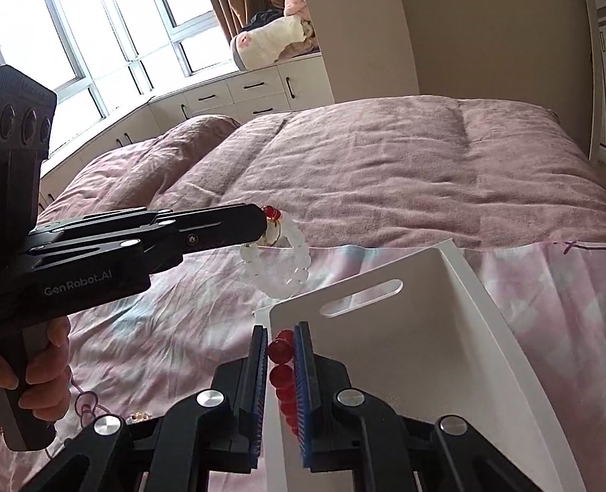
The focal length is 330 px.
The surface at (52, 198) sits 148.4 centimeters from the camera.
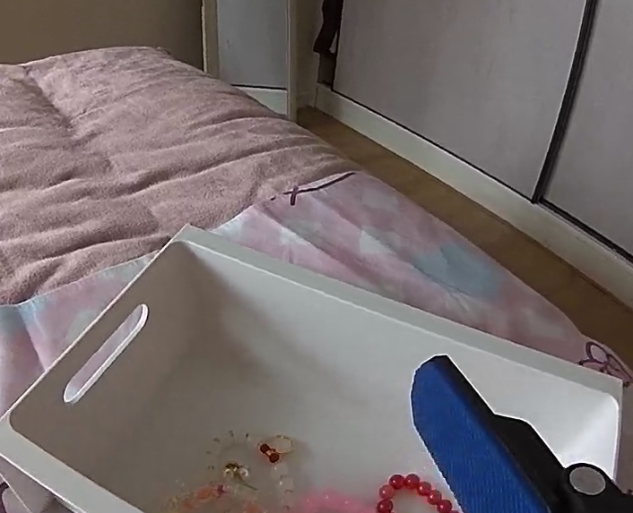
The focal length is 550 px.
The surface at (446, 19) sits 157.7 centimeters from the camera.
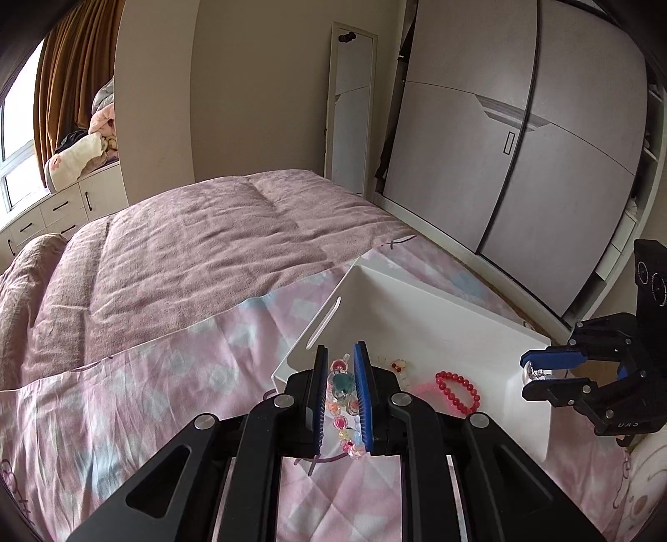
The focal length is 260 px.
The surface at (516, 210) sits 117.0 centimeters from the camera.
